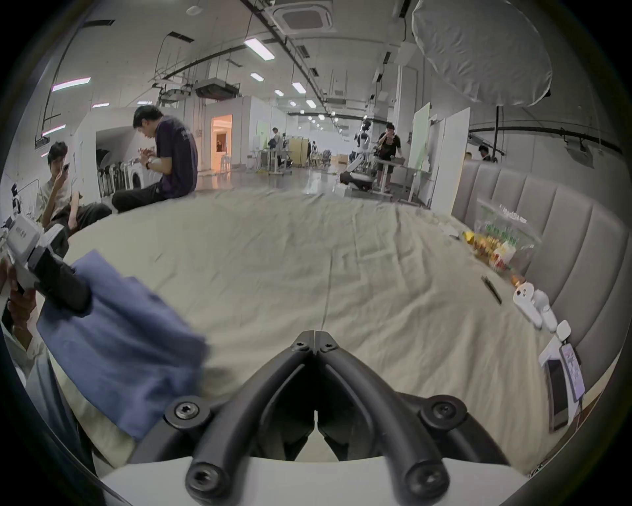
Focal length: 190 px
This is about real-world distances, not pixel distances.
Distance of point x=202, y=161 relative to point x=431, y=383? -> 817.0 centimetres
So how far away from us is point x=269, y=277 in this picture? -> 32.3 centimetres
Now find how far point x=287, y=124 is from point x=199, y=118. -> 351.8 centimetres
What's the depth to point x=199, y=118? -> 499.6 centimetres
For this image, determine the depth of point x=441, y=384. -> 16.1 centimetres
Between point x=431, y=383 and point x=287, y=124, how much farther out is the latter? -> 576.2 centimetres
